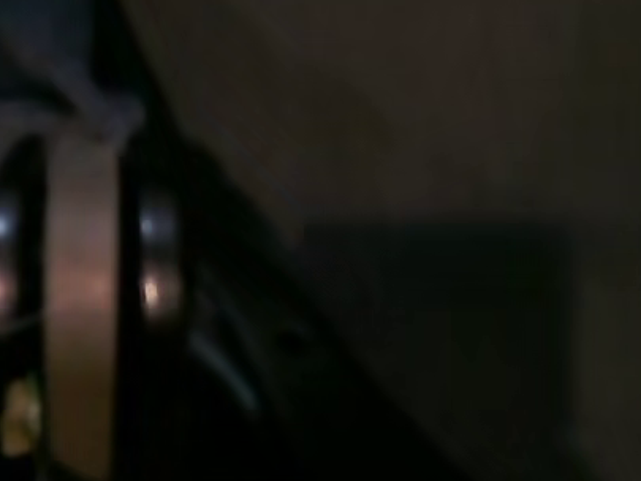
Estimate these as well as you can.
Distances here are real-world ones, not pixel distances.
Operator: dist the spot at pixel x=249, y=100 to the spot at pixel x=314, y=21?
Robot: 0.018 m
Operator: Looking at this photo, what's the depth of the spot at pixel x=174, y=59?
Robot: 0.160 m
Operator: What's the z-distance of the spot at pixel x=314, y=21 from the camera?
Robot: 0.160 m
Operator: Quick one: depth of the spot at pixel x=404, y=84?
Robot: 0.161 m
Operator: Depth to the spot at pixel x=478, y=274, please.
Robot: 0.162 m
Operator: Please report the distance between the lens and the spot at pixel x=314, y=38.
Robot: 0.161 m
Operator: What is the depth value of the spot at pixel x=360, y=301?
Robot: 0.157 m
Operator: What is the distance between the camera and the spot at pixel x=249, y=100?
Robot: 0.160 m
